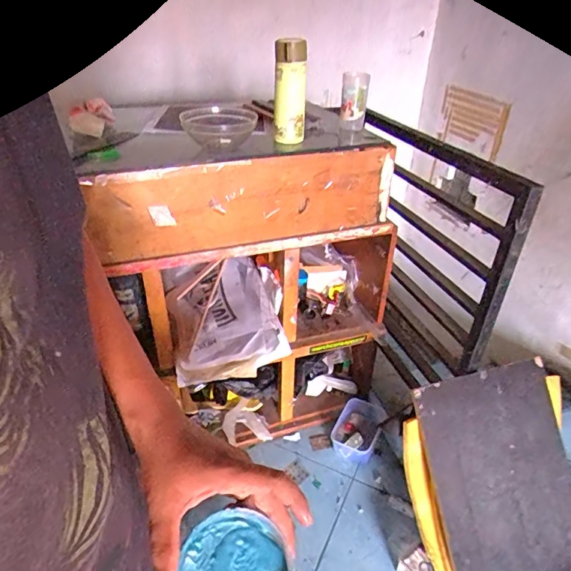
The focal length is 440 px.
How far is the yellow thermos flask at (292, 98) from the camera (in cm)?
100.8
